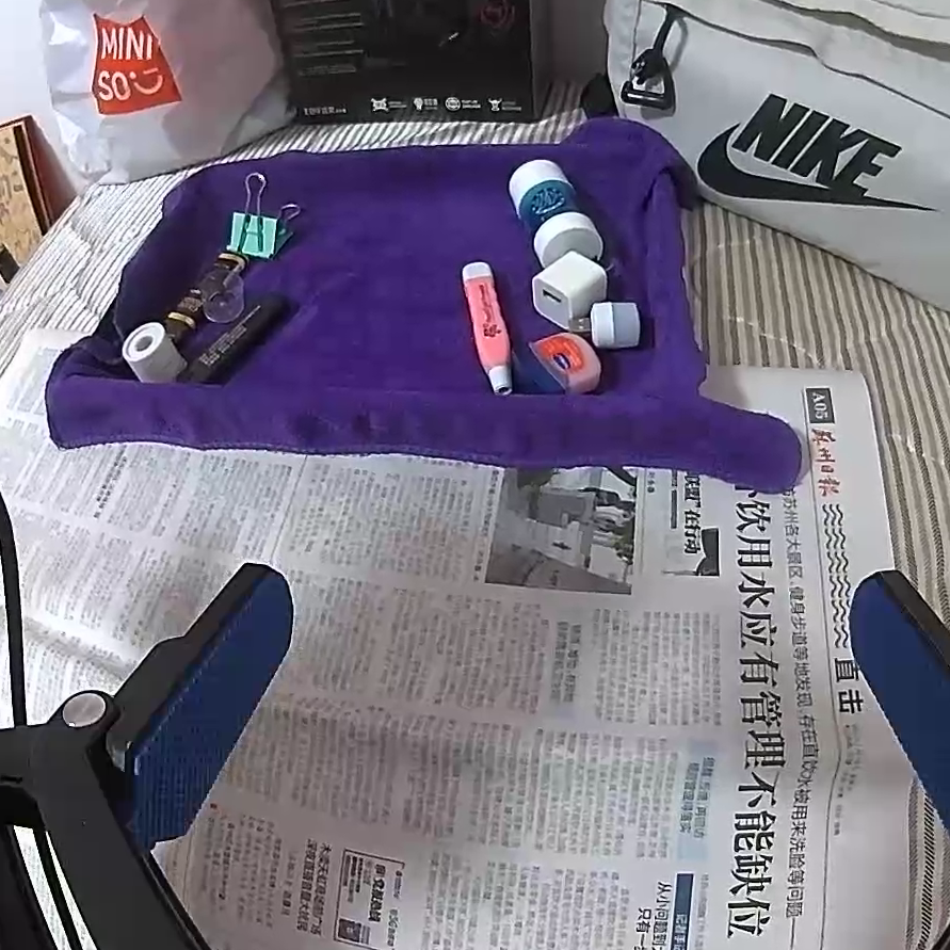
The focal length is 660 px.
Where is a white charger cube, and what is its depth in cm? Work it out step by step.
Location: (565, 288)
Edges: (549, 319), (589, 258)
Apparent span = √((589 - 549)² + (319 - 258)²) = 73 px
Actual span ≈ 3.8 cm
Depth = focal length × actual span / apparent span = 660 × 3.8 / 73 = 34.4 cm
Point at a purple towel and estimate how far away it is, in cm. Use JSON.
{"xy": [369, 296], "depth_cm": 36.2}
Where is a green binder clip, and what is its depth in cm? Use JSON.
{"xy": [259, 234], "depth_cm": 38.2}
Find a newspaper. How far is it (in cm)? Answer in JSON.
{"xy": [560, 724], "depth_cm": 21.8}
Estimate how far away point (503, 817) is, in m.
0.20
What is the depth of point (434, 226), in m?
0.40
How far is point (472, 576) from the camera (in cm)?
26.3
